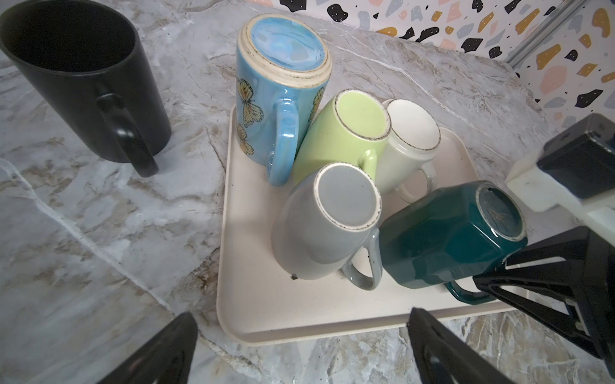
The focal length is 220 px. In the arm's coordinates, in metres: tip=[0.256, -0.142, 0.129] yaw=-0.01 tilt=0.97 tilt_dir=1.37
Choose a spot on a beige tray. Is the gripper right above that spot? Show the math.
Beige tray: at (299, 325)
Going straight down, the gripper lands at: (268, 320)
Gap right in the image: about 0.029 m
Gap up in the image: about -0.004 m
Image right, in the arm's axes = (cos(yaw), sin(yaw)) = (cos(-0.01), sin(-0.01)) = (1.000, -0.010)
Image up, in the arm's axes = (-sin(yaw), cos(yaw)) = (0.010, 1.000)
Move = gap right * image right + gap up * image up = 0.029 * (1.000, -0.010) + (-0.004) * (0.010, 1.000) = (0.029, -0.004) m
New position = tip + move = (0.256, -0.142) + (0.029, -0.004) = (0.285, -0.146) m
Distance to move = sqrt(0.029^2 + (-0.004)^2) = 0.029 m
Lined up (within 0.02 m)? 0.029 >= 0.02, so no
